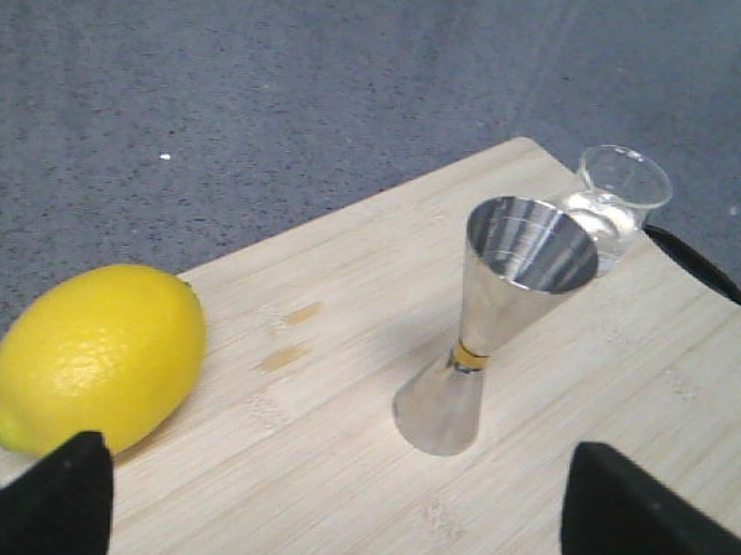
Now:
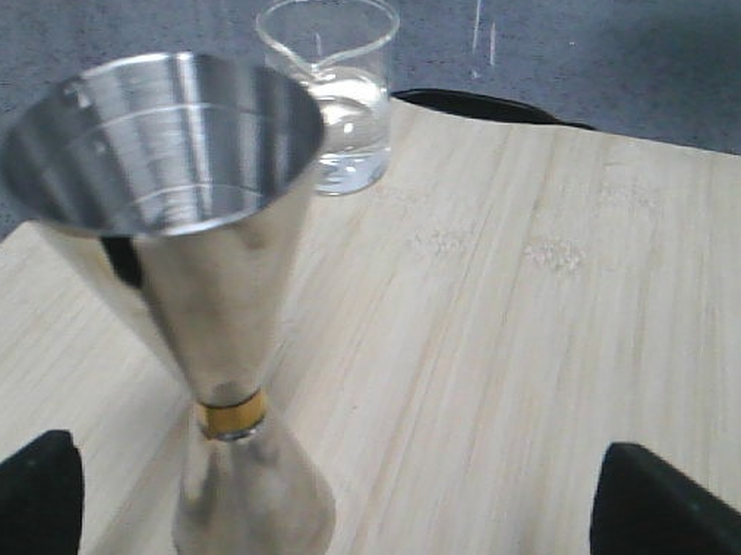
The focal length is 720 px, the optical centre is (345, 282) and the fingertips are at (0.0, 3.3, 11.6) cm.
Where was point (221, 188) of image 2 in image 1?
[535, 268]
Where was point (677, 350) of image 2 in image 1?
[719, 475]
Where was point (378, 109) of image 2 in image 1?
[625, 238]
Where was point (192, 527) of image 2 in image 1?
[411, 400]
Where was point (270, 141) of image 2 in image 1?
[570, 265]
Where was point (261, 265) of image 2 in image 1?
[533, 311]
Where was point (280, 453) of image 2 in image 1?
[472, 391]
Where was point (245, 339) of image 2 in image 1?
[506, 332]
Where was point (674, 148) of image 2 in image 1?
out of view
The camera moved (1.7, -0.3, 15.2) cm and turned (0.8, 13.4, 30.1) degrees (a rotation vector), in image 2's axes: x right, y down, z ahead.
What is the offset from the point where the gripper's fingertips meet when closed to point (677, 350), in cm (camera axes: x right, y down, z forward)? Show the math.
In image 1: (719, 475)
Lens distortion: small
With the camera's turn undone = (719, 475) rotated by (-0.8, -13.4, -30.1) degrees = (575, 313)
Parallax in x = 575 - 677 = -102 px
Pixels from centre = 575 - 345 = 230 px
Depth = (focal length · move right - pixels from centre · move ahead) / parallax = (720 · 1.7 - 230 · 15.2) / (-102) = (1224 - 3496) / (-102) = -2272 / (-102) = 22.3 cm
Right of the camera = (x - centre x) · depth / focal length = (677 - 345) · 22.3 / 720 = 10.3 cm
Down from the camera = (y - centre y) · depth / focal length = (350 - 282) · 22.3 / 720 = 2.1 cm
Offset = (right, down, depth) - fingertips = (10.3, 2.1, 22.3) - (0.0, 3.3, 11.6) = (10.3, -1.2, 10.7) cm
Between the fingers? no
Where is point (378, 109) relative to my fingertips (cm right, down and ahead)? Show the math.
In image 1: (625, 238)
Lens distortion: small
With the camera's turn undone = (625, 238) rotated by (-0.8, -13.4, -30.1) degrees = (398, 165)
Parallax in y = 165 - 109 = 56 px
Pixels from centre = 165 - 282 = -117 px
Depth = (focal length · move down - pixels from centre · move ahead) / parallax = (720 · (-0.3) - (-117) · 15.2) / 56 = (-216 - (-1778.4)) / 56 = 1562.4 / 56 = 27.9 cm
Right of the camera = (x - centre x) · depth / focal length = (378 - 345) · 27.9 / 720 = 1.3 cm
Down from the camera = (y - centre y) · depth / focal length = (109 - 282) · 27.9 / 720 = -6.7 cm
Offset = (right, down, depth) - fingertips = (1.3, -6.7, 27.9) - (0.0, 3.3, 11.6) = (1.3, -10.0, 16.3) cm
Between the fingers? no
